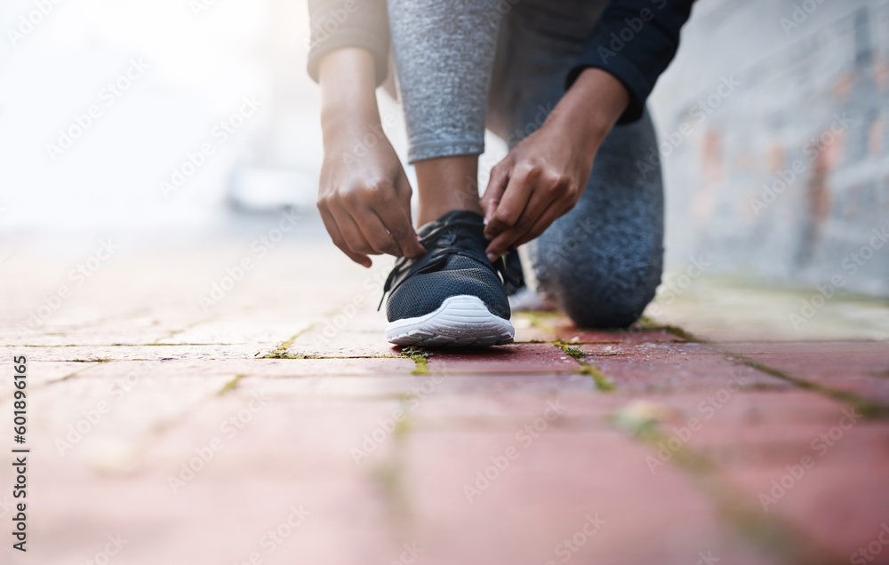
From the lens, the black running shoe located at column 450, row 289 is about 65.5 centimeters away.
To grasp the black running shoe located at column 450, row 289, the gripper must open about 10.1 centimeters.
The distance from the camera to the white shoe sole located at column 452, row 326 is 64.4 centimeters.
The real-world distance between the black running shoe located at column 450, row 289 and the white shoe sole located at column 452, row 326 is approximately 3.1 centimeters.
